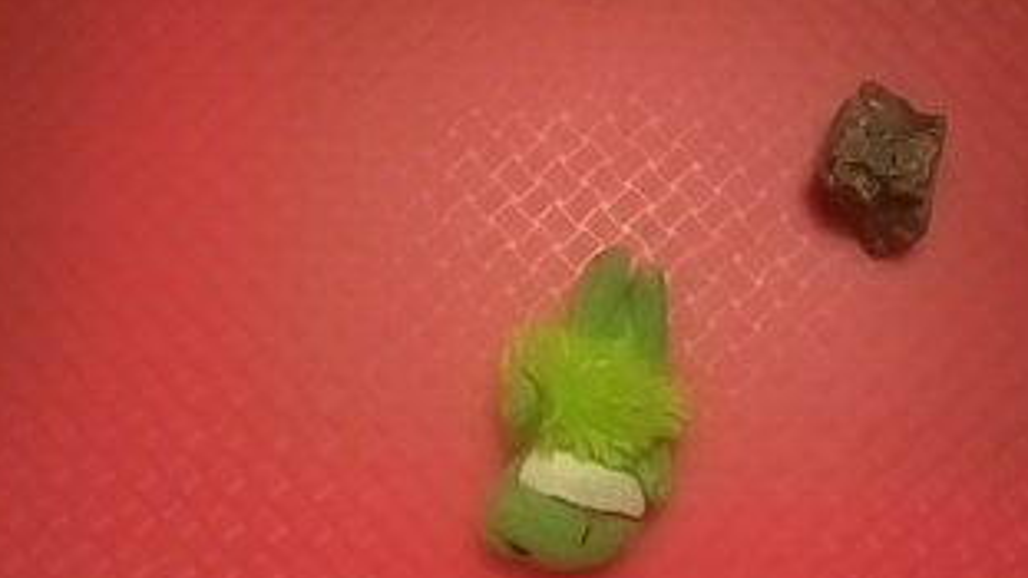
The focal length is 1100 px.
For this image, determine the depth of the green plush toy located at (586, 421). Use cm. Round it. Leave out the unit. 25
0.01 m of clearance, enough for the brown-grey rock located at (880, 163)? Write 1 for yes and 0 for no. 0
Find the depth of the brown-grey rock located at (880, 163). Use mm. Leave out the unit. 267
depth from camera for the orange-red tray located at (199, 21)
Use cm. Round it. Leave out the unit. 29
